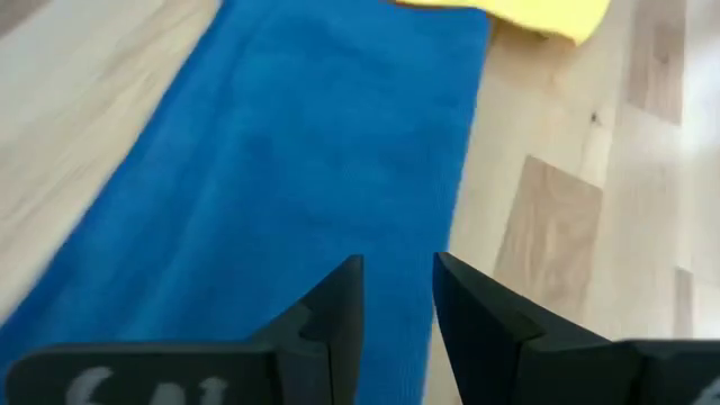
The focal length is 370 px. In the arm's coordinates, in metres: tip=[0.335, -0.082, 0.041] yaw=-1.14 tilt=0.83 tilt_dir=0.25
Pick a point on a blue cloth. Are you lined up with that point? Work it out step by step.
Blue cloth: pixel (288, 170)
Where the gripper would land if it went straight down: (360, 307)
Offset right in the image ~ -0.037 m
Offset up in the image ~ 0.065 m
Image right, in the arm's axes = (cos(yaw), sin(yaw)) = (cos(-1.14), sin(-1.14)) = (0.418, -0.909)
Image up, in the arm's axes = (-sin(yaw), cos(yaw)) = (0.909, 0.418)
Move = offset right * image right + offset up * image up = -0.037 * (0.418, -0.909) + 0.065 * (0.909, 0.418) = (0.044, 0.061) m
Goal = tip + move = (0.335, -0.082) + (0.044, 0.061) = (0.379, -0.021) m
Length of the move = sqrt(0.044**2 + 0.061**2) = 0.075 m
Lined up (within 0.02 m)? 0.075 >= 0.02, so no
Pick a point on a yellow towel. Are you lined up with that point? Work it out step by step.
Yellow towel: pixel (566, 17)
Where the gripper would land if it went straight down: (360, 307)
Offset right in the image ~ 0.131 m
Offset up in the image ~ 0.186 m
Image right, in the arm's axes = (cos(yaw), sin(yaw)) = (cos(-1.14), sin(-1.14)) = (0.418, -0.909)
Image up, in the arm's axes = (-sin(yaw), cos(yaw)) = (0.909, 0.418)
Move = offset right * image right + offset up * image up = 0.131 * (0.418, -0.909) + 0.186 * (0.909, 0.418) = (0.224, -0.041) m
Goal = tip + move = (0.335, -0.082) + (0.224, -0.041) = (0.559, -0.123) m
Length of the move = sqrt(0.224**2 + (-0.041)**2) = 0.228 m
Lined up (within 0.02 m)? 0.228 >= 0.02, so no
